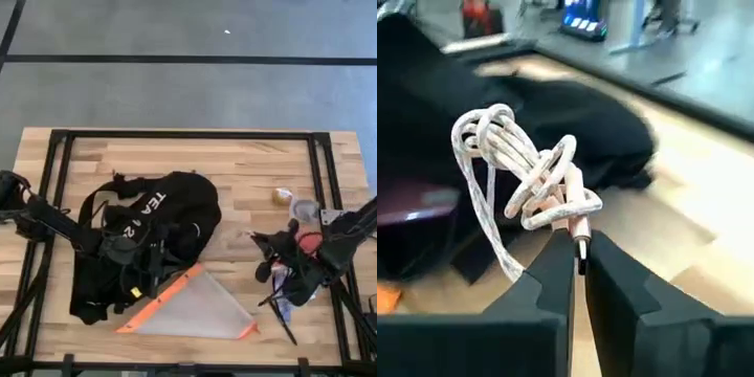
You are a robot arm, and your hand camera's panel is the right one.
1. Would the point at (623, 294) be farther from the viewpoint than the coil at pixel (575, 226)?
No
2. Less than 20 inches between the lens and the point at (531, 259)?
Yes
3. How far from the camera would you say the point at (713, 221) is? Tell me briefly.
13.0 inches.
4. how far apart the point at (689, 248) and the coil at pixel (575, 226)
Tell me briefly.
8.9 inches or so.
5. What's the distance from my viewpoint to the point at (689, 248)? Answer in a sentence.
It's roughly 11.8 inches from the lens.
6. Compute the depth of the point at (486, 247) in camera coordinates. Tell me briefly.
11.4 inches, roughly.
